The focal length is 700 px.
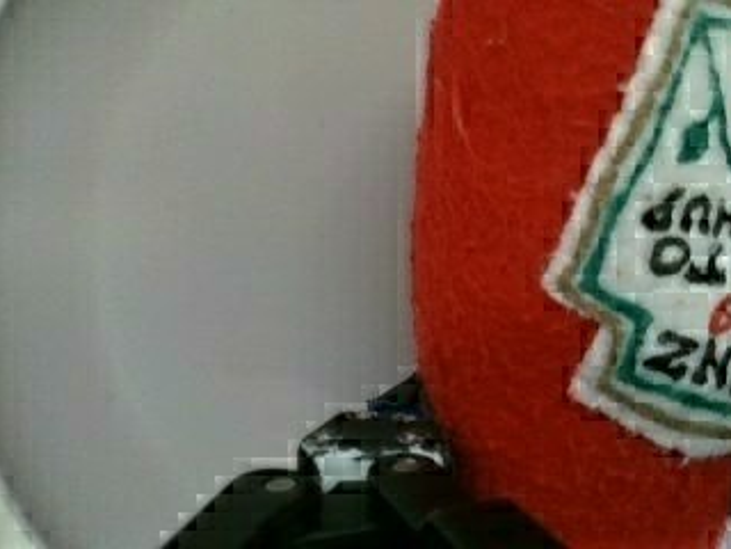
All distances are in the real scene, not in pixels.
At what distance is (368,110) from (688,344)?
0.104 m

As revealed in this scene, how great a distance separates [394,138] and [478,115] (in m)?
0.081

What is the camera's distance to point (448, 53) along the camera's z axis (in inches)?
4.10

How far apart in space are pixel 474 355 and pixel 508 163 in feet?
0.103

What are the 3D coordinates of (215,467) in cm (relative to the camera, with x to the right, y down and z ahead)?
(-4.1, 5.3, 19.7)

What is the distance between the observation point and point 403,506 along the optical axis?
99 mm

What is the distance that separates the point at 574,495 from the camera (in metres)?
0.113

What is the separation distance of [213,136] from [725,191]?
0.126m

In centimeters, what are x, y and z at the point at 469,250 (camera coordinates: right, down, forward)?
(1.6, -0.4, 10.7)

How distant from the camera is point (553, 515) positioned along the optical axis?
0.379 feet

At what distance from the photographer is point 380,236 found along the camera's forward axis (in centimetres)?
18.5

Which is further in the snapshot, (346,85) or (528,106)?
(346,85)

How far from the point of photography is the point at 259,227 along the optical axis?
18.6 centimetres

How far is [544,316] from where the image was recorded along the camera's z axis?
0.104 metres

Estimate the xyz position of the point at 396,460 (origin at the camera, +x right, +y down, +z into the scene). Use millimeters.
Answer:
(5, 29, 111)

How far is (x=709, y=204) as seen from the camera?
0.318ft

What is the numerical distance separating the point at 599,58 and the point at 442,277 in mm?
41

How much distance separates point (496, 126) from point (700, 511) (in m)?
0.074

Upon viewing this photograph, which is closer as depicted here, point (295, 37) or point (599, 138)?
point (599, 138)

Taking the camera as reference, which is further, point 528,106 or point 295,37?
point 295,37

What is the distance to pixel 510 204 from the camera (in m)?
0.102
